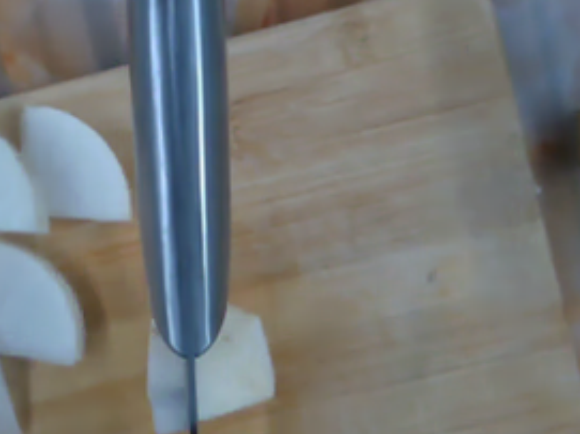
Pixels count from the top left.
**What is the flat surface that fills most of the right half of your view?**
A wooden cutting board

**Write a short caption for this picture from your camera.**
A metal-handled knife cuts a pale piece of vegetable on a wooden board, with white wedges lying to the left.

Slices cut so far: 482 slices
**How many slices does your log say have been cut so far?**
The log says 482 slices have been cut so far.

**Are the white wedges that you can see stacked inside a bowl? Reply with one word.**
No

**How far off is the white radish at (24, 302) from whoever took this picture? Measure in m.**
Roughly 0.304 metres.

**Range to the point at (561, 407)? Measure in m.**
Roughly 0.322 metres.

